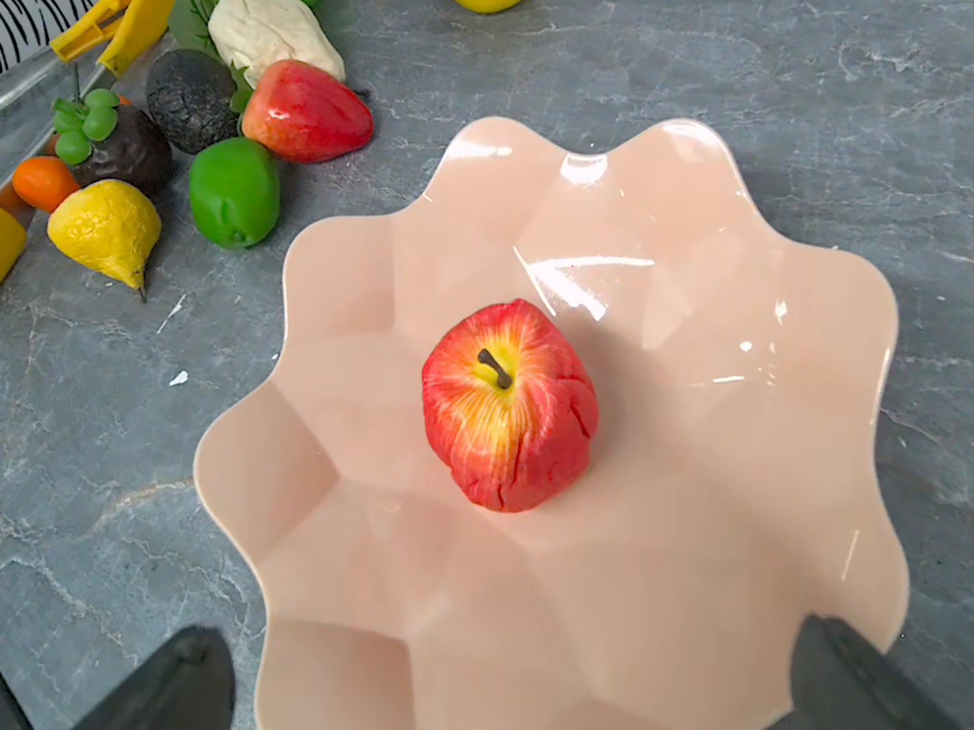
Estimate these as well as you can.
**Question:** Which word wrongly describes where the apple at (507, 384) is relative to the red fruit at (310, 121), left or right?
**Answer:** left

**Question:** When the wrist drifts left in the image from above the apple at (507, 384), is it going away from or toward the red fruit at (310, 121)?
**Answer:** toward

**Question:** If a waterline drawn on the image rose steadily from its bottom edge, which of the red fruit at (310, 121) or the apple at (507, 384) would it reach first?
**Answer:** the apple

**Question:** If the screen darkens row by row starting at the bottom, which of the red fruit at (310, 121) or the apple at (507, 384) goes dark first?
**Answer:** the apple

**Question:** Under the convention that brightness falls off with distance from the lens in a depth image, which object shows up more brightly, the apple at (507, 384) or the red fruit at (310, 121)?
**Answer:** the apple

